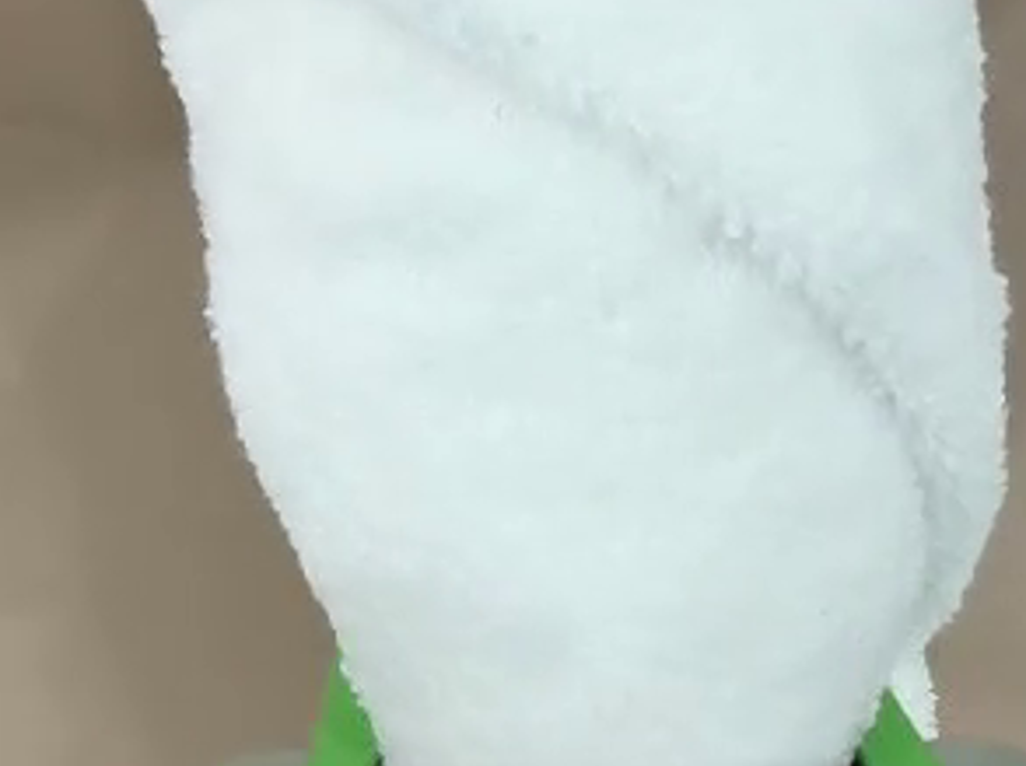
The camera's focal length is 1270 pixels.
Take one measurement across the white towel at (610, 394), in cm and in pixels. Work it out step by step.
True size ≈ 6.4 cm
Opposite edges: (238, 426), (1002, 361)
Size in pixels = √((1002 − 238)² + (426 − 361)²) = 767 px
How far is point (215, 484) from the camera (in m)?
0.172
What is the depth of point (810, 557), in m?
0.097
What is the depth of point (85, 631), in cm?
17.5
